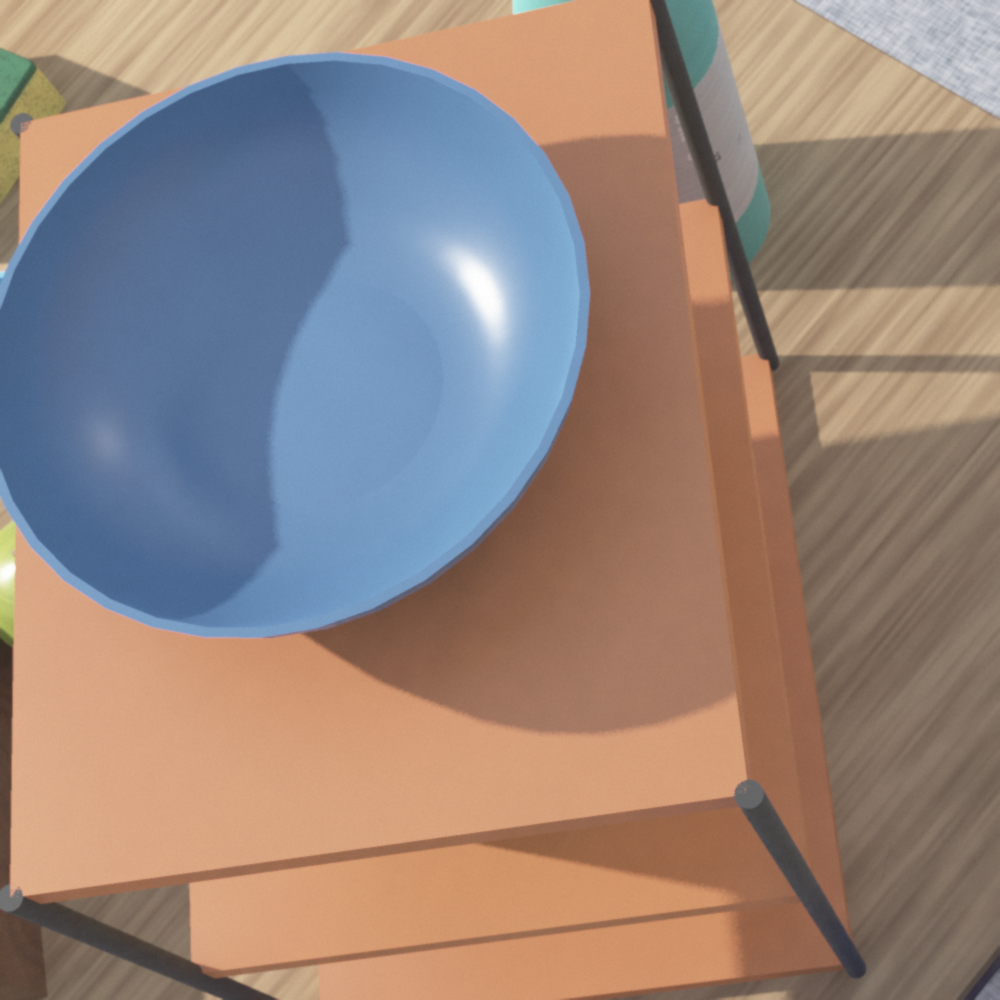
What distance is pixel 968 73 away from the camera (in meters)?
2.043

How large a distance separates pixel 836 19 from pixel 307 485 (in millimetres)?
1575

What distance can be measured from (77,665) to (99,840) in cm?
5.6

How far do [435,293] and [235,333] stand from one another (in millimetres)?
67

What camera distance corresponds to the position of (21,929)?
92.6 centimetres

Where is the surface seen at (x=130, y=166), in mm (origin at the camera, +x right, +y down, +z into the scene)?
(-116, -105, 668)

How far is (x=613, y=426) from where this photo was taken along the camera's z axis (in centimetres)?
63.7

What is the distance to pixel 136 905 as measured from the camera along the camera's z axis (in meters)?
0.938

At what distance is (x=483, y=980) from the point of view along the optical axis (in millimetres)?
874

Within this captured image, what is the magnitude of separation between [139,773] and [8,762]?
0.348m

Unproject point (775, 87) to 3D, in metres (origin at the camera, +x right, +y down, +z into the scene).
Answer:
(0.131, -0.196, 1.007)

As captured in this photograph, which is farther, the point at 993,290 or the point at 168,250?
the point at 993,290

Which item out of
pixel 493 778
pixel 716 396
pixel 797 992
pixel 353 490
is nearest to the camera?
pixel 493 778

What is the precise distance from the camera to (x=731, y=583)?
0.759m

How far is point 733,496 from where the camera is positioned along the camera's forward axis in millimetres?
771

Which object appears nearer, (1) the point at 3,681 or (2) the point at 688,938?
(2) the point at 688,938

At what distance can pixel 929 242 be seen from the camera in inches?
37.70

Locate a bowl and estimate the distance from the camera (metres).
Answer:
(288, 346), 0.671 metres
